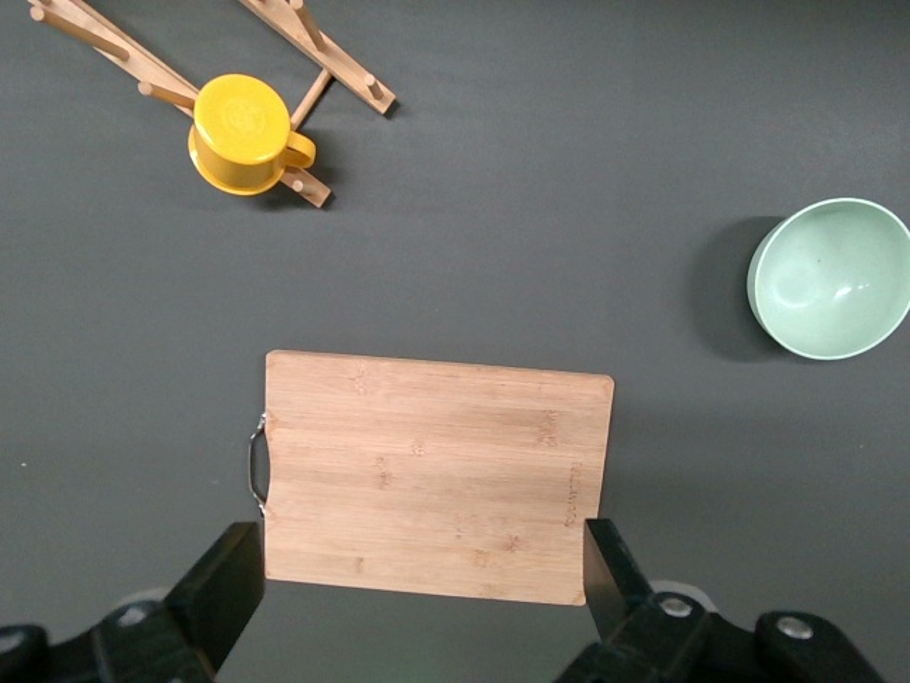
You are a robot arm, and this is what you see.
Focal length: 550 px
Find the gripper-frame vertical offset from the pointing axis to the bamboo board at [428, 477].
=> 9.7 cm down.
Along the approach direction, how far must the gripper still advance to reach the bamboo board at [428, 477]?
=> Roughly 36.7 cm.
